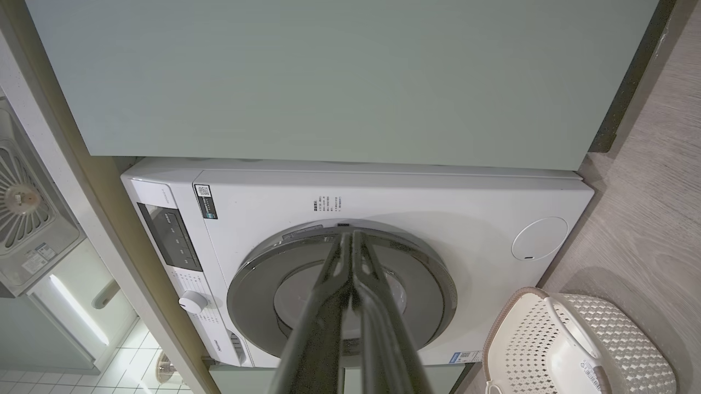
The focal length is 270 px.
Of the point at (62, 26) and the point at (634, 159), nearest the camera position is the point at (62, 26).
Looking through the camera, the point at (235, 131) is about 15.0 inches away.
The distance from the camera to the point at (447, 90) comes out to 14.2 inches.
